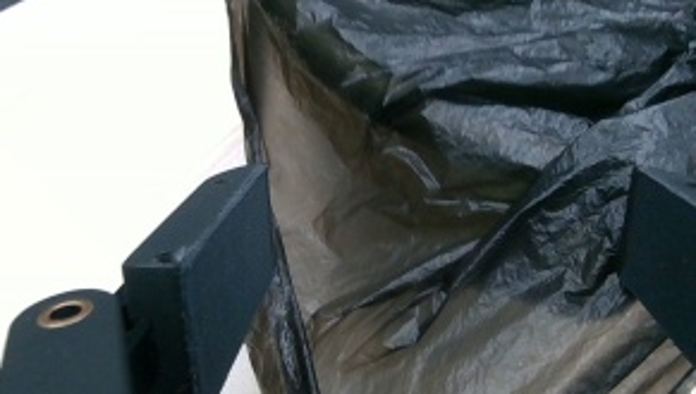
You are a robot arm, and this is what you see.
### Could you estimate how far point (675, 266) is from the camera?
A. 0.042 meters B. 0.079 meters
B.

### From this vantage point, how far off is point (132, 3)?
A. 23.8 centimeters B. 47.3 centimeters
B.

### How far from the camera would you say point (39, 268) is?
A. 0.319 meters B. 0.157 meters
A.

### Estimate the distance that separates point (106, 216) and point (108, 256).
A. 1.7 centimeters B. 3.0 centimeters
B.

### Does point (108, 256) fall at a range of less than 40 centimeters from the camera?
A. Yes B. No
A.

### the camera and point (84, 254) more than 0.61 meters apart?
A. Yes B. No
B.

